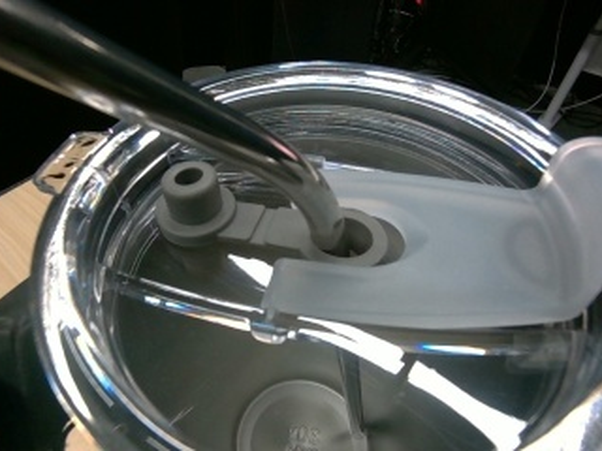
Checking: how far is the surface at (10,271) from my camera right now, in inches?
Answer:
About 16.6 in.
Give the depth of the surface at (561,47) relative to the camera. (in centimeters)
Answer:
It's roughly 157.1 cm from the lens.
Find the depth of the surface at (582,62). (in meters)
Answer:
Depth: 1.444 m.
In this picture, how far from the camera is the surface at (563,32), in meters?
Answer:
Estimated at 1.538 m.
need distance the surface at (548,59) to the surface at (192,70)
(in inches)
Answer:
roughly 56.0 in
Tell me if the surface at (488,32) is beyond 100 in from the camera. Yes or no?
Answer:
no
